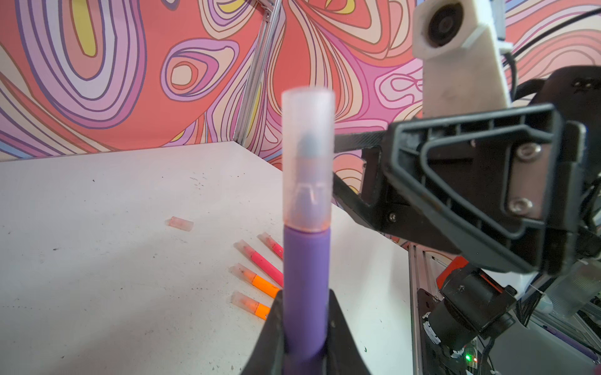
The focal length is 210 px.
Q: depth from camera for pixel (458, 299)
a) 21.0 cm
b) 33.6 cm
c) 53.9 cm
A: b
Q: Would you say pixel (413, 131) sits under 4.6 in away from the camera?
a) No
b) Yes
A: b
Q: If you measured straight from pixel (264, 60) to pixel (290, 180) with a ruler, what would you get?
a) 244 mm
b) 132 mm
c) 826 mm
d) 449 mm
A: c
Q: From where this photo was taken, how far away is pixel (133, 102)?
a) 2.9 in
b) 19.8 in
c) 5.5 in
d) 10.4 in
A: b
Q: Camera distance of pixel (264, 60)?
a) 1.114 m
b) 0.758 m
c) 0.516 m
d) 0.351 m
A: b
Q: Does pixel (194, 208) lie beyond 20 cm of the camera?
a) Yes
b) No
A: a
